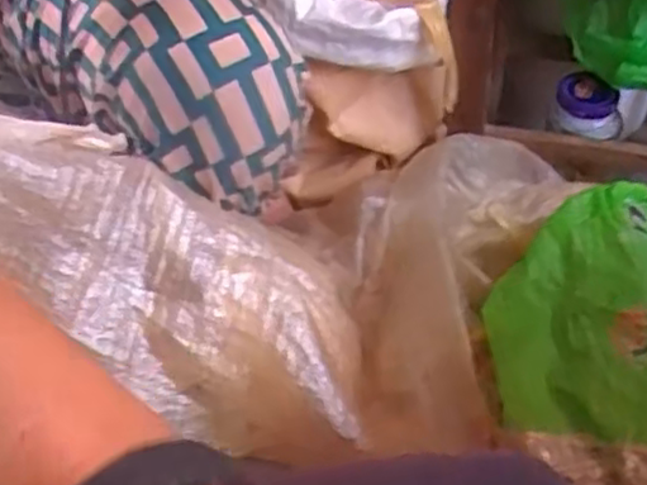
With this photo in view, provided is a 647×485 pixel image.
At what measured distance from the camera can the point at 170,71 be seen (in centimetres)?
58.9

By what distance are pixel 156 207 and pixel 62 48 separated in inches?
6.87

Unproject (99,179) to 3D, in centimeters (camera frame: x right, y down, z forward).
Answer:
(-15.1, -4.4, 58.4)

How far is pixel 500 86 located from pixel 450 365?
1.618 feet

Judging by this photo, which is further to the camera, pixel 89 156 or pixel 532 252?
pixel 532 252

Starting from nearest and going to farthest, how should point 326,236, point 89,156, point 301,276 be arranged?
point 89,156 → point 301,276 → point 326,236

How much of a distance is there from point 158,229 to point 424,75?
1.264 ft

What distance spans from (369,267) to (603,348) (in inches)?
8.54

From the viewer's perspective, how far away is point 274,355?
0.602 meters

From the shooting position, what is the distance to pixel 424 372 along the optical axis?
0.680 m

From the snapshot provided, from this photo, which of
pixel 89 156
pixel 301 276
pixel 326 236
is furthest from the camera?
pixel 326 236

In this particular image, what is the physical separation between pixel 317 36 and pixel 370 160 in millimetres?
201

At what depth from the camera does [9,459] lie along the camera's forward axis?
25.9cm

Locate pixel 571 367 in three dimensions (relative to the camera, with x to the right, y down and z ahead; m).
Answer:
(0.199, 0.100, 0.676)

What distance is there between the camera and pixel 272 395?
607mm

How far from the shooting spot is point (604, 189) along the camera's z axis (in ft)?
2.469

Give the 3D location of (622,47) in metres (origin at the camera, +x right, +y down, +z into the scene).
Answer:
(0.318, -0.207, 0.871)

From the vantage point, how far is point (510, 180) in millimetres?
852

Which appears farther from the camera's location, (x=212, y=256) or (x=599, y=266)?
(x=599, y=266)

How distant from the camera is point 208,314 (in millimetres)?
604

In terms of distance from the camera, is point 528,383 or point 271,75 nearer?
point 271,75

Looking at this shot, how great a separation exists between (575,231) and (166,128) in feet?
1.133

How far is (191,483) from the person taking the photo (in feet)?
0.761
